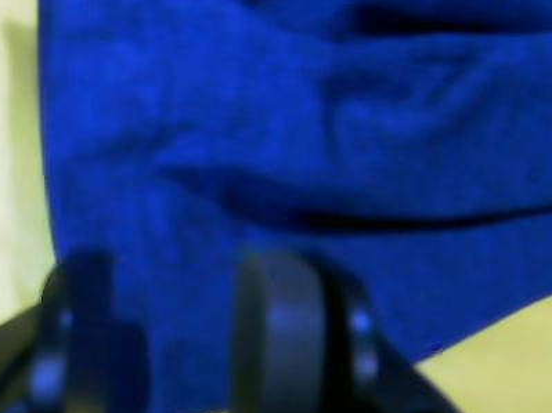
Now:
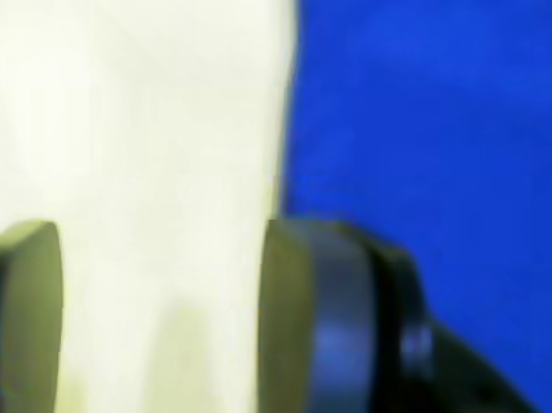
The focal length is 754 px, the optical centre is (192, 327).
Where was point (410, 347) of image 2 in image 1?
on the gripper
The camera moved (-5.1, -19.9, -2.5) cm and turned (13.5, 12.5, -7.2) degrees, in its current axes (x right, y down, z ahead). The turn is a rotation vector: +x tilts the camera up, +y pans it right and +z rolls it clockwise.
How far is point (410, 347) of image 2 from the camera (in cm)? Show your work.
Same point in image 1: it moves with the camera, so can't triangulate
Depth by eye ≈ 8.6 cm
